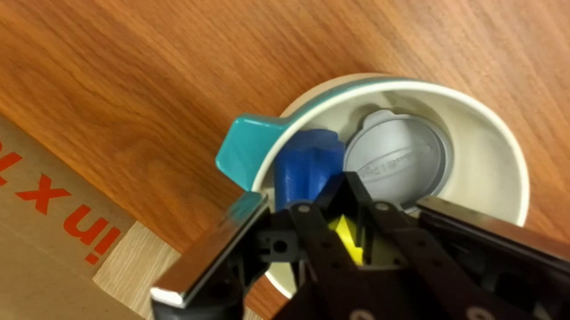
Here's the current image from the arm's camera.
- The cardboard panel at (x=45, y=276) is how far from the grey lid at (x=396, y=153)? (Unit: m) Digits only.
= 0.217
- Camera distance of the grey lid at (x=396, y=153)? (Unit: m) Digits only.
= 0.196
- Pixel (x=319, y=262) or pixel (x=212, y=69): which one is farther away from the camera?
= pixel (x=212, y=69)
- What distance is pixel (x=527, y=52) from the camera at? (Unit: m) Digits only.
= 0.182
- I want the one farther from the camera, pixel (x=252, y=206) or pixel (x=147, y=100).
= pixel (x=147, y=100)
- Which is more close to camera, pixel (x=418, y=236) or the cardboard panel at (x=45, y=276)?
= pixel (x=418, y=236)
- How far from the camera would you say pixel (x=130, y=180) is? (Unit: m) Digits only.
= 0.210
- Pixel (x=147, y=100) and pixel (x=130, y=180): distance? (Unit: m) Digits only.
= 0.054
